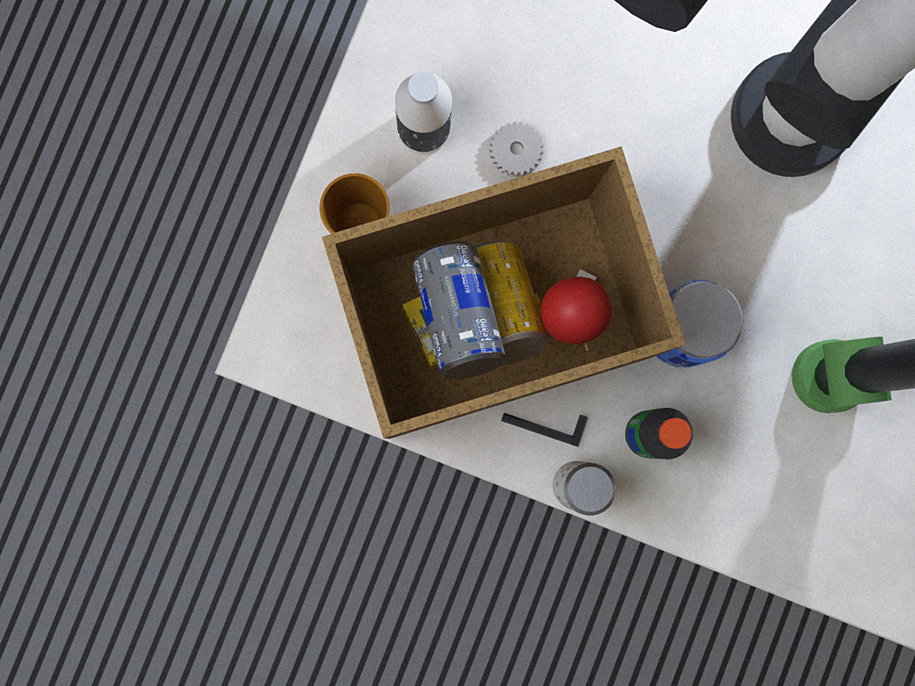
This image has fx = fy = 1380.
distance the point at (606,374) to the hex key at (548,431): 0.1 meters
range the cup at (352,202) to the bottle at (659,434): 0.4 meters
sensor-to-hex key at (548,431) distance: 1.5 meters
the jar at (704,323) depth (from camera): 1.4 meters
